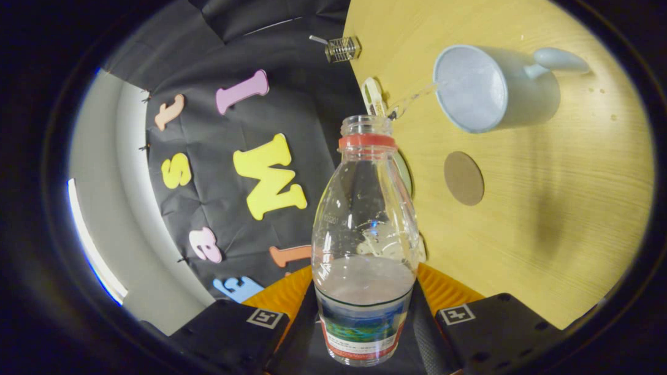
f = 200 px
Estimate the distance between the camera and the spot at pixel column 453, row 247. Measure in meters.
Looks like 0.43 meters.
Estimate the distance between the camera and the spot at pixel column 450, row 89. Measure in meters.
Looks like 0.14 meters.
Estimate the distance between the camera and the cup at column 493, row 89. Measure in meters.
Looks like 0.10 meters.
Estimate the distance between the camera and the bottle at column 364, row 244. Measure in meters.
Looks like 0.09 meters.
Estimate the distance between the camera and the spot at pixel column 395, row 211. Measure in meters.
Looks like 0.09 meters.
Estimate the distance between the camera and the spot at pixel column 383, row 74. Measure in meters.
Looks like 0.49 meters.
